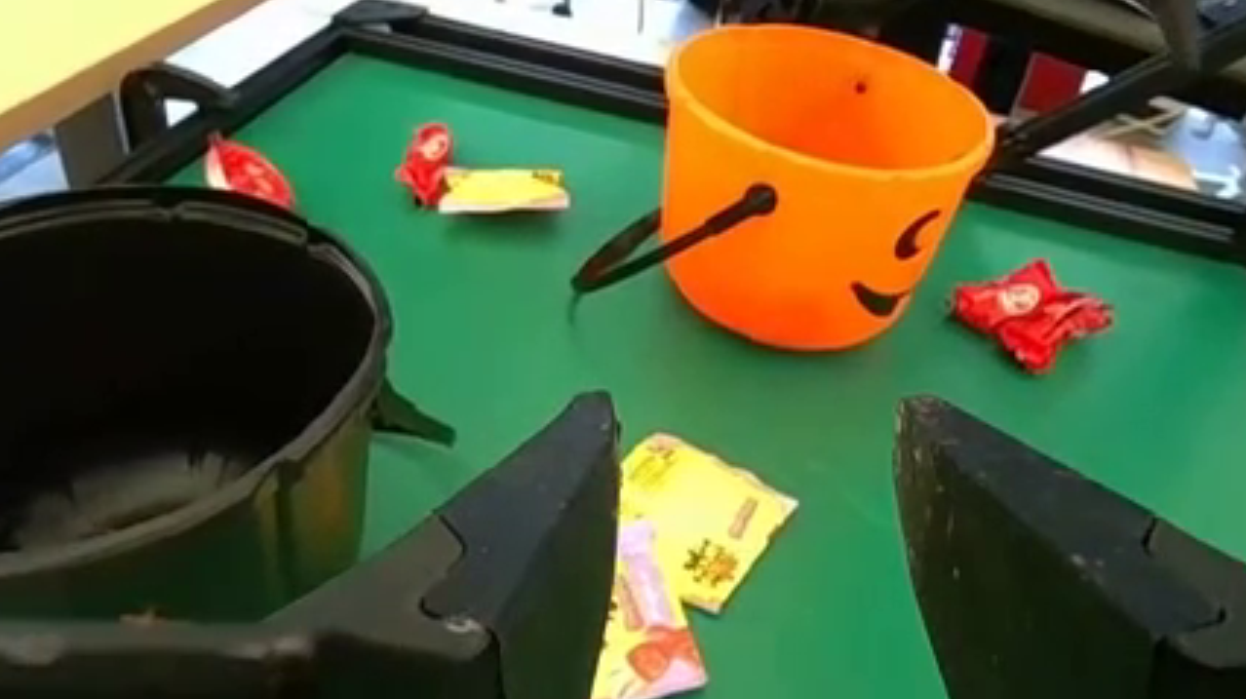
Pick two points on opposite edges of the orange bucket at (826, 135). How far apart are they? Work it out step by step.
Physical span ≈ 14.8 cm
Opposite edges: (667, 139), (930, 254)
Apparent span = √((930 − 667)² + (254 − 139)²) = 287 px
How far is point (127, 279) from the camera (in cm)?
36.5
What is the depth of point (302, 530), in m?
0.277
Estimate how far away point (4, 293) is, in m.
0.341
